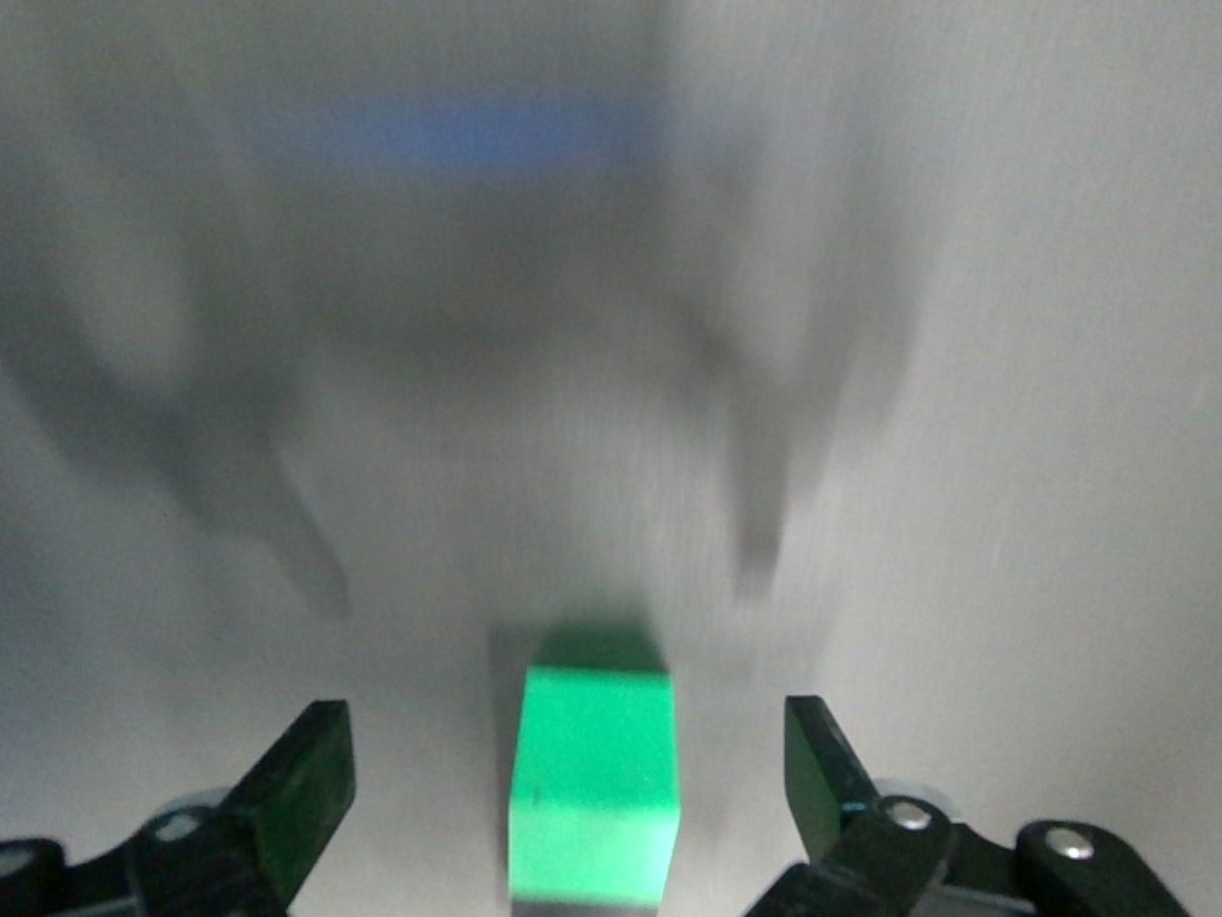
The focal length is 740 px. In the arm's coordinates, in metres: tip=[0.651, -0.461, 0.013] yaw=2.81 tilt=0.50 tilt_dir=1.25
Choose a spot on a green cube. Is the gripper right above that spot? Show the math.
Green cube: at (596, 780)
Going straight down, the gripper lands at: (570, 746)
Gap right in the picture ≈ 0.006 m
Gap up in the picture ≈ 0.002 m
Picture right, in the arm's axes = (cos(yaw), sin(yaw)) = (cos(2.81), sin(2.81)) = (-0.946, 0.326)
Picture up, in the arm's axes = (-sin(yaw), cos(yaw)) = (-0.326, -0.946)
Move = gap right × picture right + gap up × picture up = 0.006 × (-0.946, 0.326) + 0.002 × (-0.326, -0.946) = (-0.006, 0.000) m
New position = tip + move = (0.651, -0.461) + (-0.006, 0.000) = (0.645, -0.461) m
Length of the move = √((-0.006)² + 0.000²) = 0.006 m
Lined up (within 0.02 m)? 0.006 < 0.02, so yes
